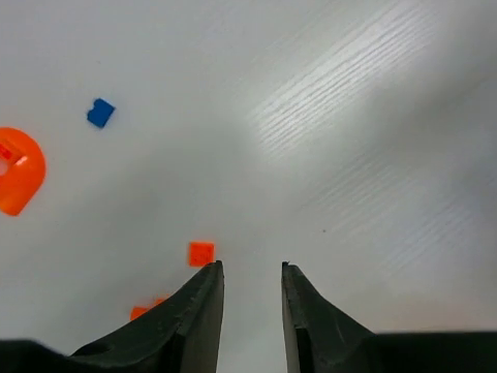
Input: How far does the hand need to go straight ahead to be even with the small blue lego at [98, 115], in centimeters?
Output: 13.4 cm in the pointing direction.
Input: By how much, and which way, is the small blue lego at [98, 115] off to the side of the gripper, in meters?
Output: Just about 0.100 m left.
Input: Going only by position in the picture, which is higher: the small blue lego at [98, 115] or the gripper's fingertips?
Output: In the picture, the small blue lego at [98, 115] appears higher than the gripper's fingertips.
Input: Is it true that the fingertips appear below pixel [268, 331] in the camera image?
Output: No.
